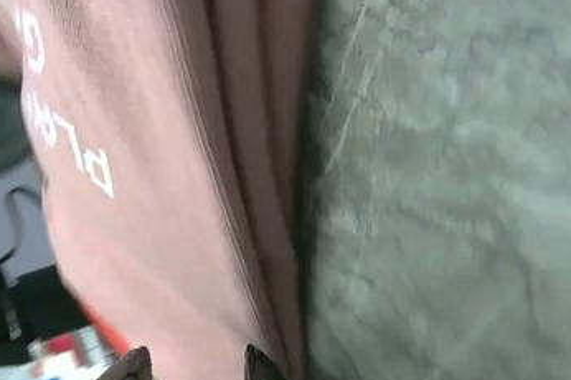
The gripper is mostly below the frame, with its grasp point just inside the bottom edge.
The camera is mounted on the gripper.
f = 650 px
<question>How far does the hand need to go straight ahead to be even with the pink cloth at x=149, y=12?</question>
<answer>10 mm</answer>
